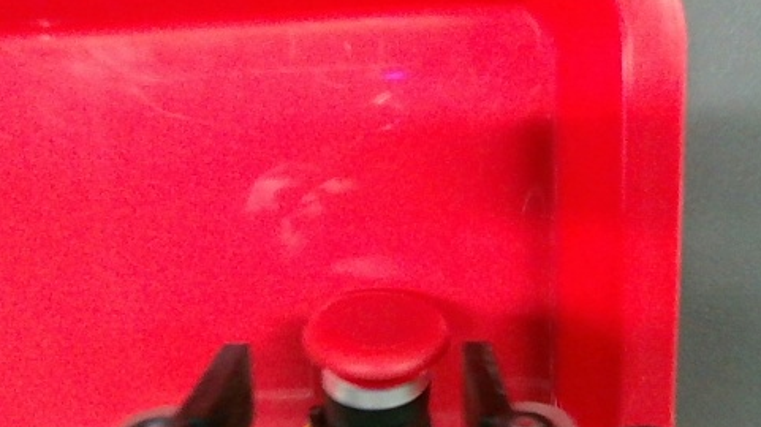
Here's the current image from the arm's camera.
Q1. How much distance separates the camera from the red-capped button at pixel (377, 337)? Answer in a sentence.
A1. From the lens, the red-capped button at pixel (377, 337) is about 0.156m away.

Q2. How far sideways must you move the gripper to be aligned with the red-capped button at pixel (377, 337)? Answer in a sentence.
A2. The TCP must translate sideways to align with the red-capped button at pixel (377, 337), by 0.006m right.

Q3. In the wrist-mounted camera's picture, how far above or below the tool's aim does the red-capped button at pixel (377, 337) appear? Answer in a sentence.
A3. In the end effector frame, the vertical misalignment between the approach axis and the red-capped button at pixel (377, 337) is 0.020m up.

